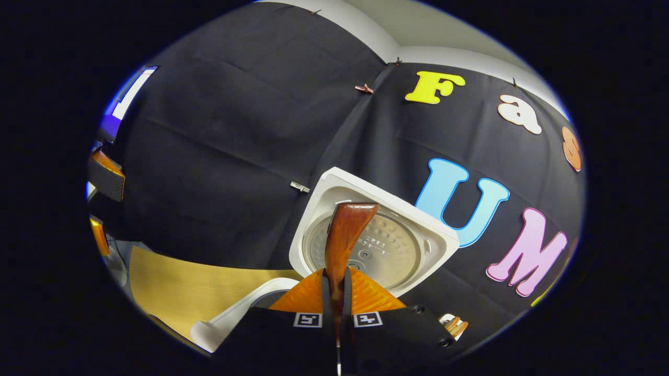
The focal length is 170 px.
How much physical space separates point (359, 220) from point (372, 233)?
0.478ft

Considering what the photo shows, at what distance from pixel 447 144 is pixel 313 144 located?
1.948 feet

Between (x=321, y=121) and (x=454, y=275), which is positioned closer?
(x=454, y=275)

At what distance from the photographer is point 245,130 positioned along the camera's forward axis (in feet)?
2.225

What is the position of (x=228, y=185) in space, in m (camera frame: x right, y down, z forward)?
(-0.548, -0.038, 0.734)

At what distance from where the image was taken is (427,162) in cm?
55.5

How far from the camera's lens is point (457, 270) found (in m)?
0.395

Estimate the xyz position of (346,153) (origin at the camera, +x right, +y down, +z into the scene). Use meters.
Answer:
(0.051, -0.187, 0.703)

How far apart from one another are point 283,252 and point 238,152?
0.629m

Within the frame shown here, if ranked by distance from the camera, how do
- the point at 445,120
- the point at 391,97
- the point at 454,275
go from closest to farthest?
the point at 454,275, the point at 445,120, the point at 391,97

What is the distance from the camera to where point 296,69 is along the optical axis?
0.617m

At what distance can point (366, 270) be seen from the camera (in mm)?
254

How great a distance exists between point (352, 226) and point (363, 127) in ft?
2.250

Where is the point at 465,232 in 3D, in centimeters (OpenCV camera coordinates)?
(44.2, 15.5, 42.3)

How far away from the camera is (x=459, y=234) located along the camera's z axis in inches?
17.21

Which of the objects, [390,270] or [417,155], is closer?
[390,270]

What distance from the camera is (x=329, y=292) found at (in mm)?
92

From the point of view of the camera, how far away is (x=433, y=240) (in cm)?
20.4

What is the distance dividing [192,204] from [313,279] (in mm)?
898

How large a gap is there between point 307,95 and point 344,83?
21.1cm

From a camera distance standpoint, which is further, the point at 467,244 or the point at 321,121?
the point at 321,121

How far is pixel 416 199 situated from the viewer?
565 millimetres

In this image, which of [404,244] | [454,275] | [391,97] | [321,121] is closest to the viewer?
[404,244]
